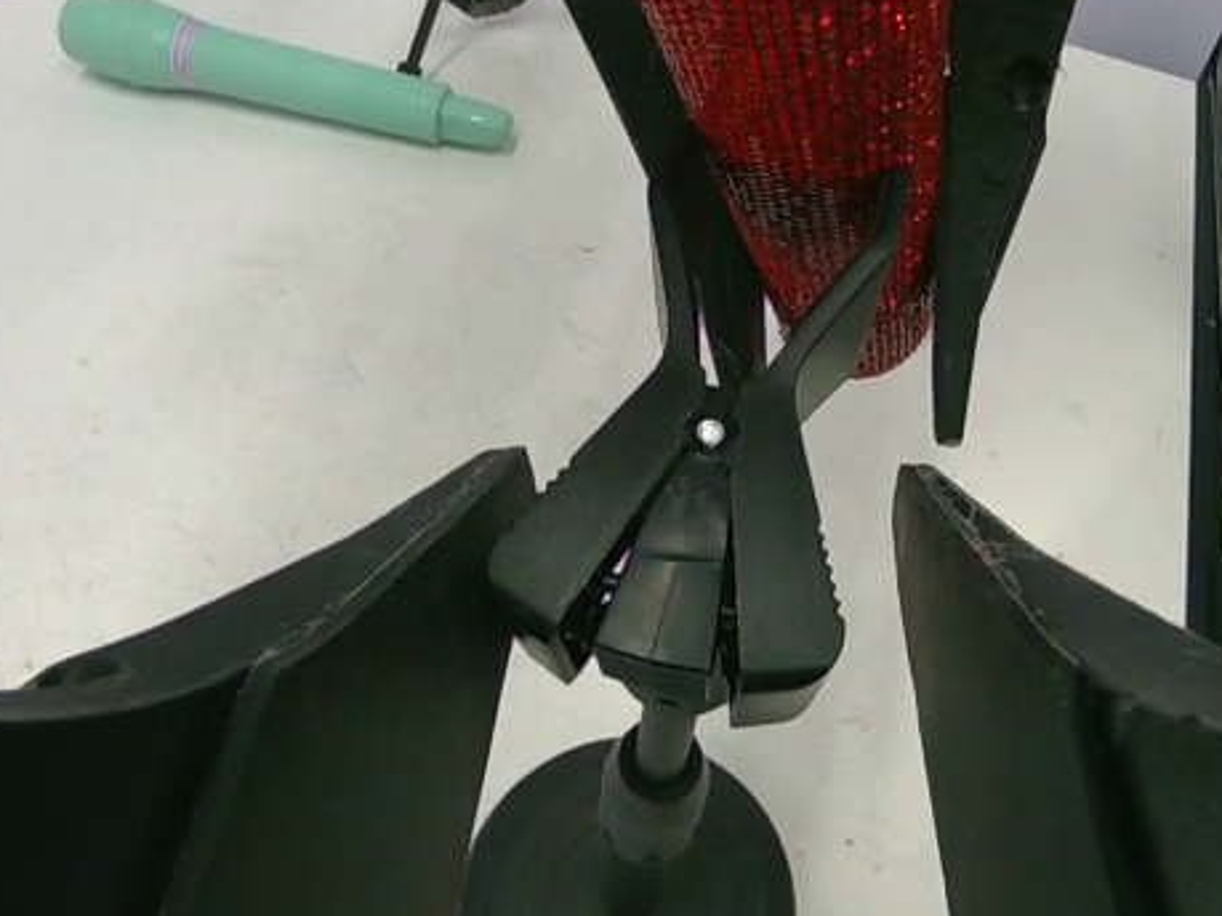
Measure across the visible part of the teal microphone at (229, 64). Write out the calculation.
Physical size ≈ 23.8 cm
Edge pixels: (58, 21), (513, 135)
Apparent size = √((513 - 58)² + (135 - 21)²) = 469 px
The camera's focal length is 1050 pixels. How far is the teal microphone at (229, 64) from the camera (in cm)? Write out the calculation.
Distance = focal length · physical size / apparent size = 1050 · 23.8 / 469 = 53.3 cm
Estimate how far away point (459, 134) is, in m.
0.555
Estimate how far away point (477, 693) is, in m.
0.124
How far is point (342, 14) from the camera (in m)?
0.630
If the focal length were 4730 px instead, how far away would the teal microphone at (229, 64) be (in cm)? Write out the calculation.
Distance = focal length · physical size / apparent size = 4730 · 23.8 / 469 = 240.0 cm
